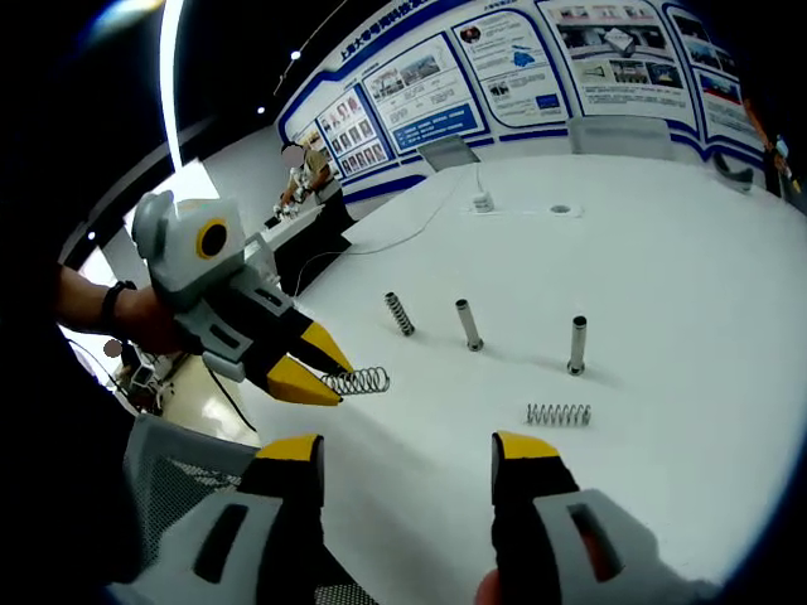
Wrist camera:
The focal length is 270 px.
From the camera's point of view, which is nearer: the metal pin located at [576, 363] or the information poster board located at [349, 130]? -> metal pin
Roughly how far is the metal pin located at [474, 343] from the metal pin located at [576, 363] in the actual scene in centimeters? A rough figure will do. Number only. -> 10
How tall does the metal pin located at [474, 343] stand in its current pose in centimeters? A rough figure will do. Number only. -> 6
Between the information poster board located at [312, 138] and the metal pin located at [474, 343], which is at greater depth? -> information poster board
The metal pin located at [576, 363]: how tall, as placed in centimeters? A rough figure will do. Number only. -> 6
